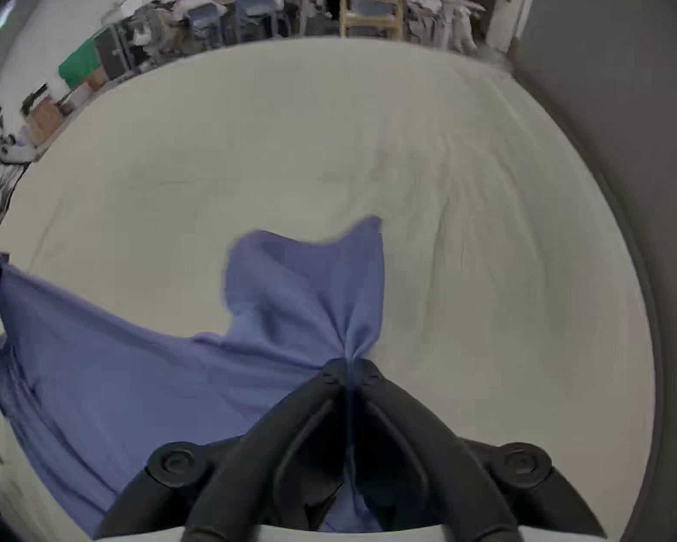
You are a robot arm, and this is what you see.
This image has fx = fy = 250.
**Question:** Could you figure out which of point <341, 70> and point <512, 257> is farther away?
**Answer:** point <341, 70>

**Question:** What's the camera depth reading for point <525, 125>? I need it in mm. Just the number.
**Answer:** 324

**Question:** How far back from the lens is point <473, 189>? I need it in mm. Just the number.
**Answer:** 242

**Question:** From this vantage point, how far off is point <356, 262>? I need it in mm. Just the number.
**Answer:** 215

**Question:** Taking depth into account, what's the distance between point <525, 125> and point <191, 75>? I need it in mm. Just the number.
**Answer:** 854

**Question:** Depth of point <191, 75> from the viewer? I need it in mm. Just the number.
**Answer:** 477

